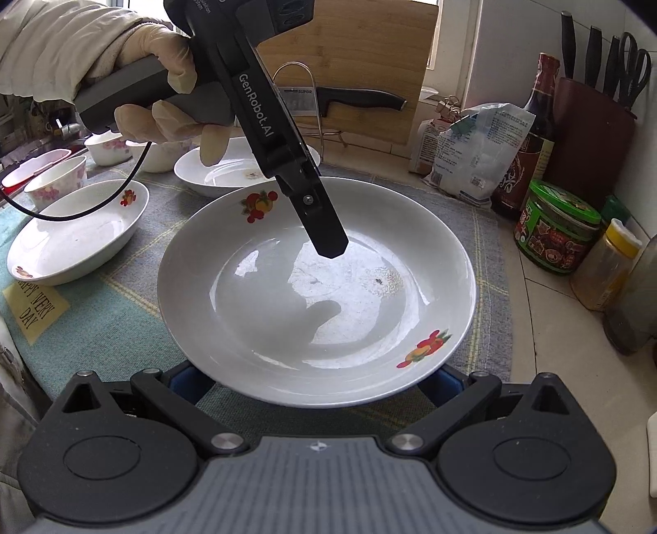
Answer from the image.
Please determine how far apart the point at (326, 274) and the point at (394, 249) are.
Options: 47 mm | 31 mm
47 mm
Camera-to-point at (326, 274) range?
Options: 97 mm | 177 mm | 320 mm
177 mm
Which one is farther, camera-wise: the point at (359, 247) or the point at (288, 303)?
Options: the point at (359, 247) | the point at (288, 303)
the point at (359, 247)
What distance is the point at (394, 249) from the camera at?
Options: 378 mm | 187 mm
187 mm
How far from the camera would you say the point at (426, 31) is?
Options: 316 mm | 660 mm
316 mm
How far off is the point at (426, 31) from the point at (359, 247)?
Options: 387 mm | 737 mm
387 mm
